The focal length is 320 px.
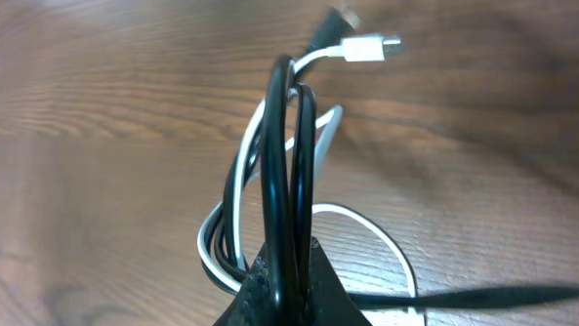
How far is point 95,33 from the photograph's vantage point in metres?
0.43

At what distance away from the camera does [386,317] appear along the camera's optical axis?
20.5cm

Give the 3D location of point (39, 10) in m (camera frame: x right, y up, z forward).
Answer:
(-0.434, 0.266, 0.534)

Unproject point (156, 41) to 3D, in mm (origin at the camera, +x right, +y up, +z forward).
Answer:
(-153, 140, 358)

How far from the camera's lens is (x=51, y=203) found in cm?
43.3

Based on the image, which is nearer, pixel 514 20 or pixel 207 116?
pixel 514 20

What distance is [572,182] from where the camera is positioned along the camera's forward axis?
0.550 ft

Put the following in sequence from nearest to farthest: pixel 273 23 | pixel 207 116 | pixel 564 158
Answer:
pixel 564 158
pixel 273 23
pixel 207 116

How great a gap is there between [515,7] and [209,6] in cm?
26.4

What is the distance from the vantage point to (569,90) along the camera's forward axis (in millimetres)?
172

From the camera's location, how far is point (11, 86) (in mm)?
554

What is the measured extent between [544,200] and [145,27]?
1.345ft

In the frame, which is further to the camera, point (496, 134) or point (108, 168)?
point (108, 168)

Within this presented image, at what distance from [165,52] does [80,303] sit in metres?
0.31

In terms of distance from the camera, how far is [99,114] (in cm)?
39.9

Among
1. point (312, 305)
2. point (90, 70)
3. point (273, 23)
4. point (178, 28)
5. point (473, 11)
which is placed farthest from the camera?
point (90, 70)

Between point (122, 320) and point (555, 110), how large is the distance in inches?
16.01

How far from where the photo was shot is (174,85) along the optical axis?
33.3 cm

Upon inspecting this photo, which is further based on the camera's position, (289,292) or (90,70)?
(90,70)

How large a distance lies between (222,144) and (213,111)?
0.117 ft

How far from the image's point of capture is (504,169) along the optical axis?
18.3 cm

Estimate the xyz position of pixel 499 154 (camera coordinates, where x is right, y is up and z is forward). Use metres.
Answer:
(0.122, 0.005, 0.185)

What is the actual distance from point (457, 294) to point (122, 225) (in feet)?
1.07
